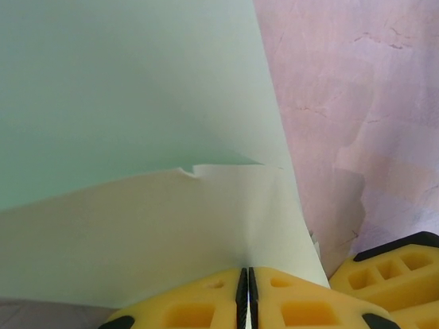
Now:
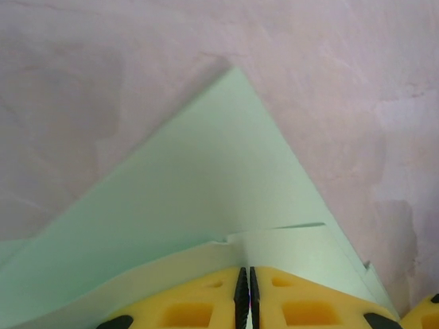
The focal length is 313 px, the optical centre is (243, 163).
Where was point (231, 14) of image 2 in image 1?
out of view
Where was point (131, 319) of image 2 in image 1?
on the gripper
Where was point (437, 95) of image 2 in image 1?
[411, 56]
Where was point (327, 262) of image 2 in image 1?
[274, 212]
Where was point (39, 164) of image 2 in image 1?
out of view
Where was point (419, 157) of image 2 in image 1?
[382, 119]
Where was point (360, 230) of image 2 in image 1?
[315, 183]
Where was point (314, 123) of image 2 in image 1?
[295, 26]
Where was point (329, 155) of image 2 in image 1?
[303, 77]
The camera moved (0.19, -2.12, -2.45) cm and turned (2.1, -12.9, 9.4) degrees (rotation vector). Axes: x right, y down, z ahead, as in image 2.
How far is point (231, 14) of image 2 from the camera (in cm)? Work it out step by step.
Same point in image 1: out of view, so can't triangulate
Depth ≈ 7.7 cm
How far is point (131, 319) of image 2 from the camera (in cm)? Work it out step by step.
Same point in image 1: it moves with the camera, so can't triangulate
Depth ≈ 6.2 cm
